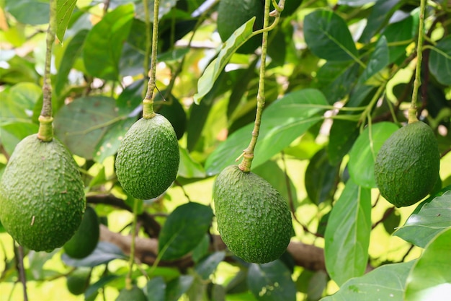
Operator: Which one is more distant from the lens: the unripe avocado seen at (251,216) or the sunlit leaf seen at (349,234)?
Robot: The sunlit leaf.
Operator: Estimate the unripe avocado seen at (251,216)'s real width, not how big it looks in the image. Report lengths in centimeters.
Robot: ~6.1 cm.
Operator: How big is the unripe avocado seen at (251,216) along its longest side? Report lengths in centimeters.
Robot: ~8.8 cm.
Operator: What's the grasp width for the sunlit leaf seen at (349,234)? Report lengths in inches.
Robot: ~1.8 in.
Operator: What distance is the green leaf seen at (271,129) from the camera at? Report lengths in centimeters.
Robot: ~98.5 cm.
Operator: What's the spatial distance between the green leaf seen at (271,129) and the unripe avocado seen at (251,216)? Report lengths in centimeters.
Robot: ~26.0 cm.
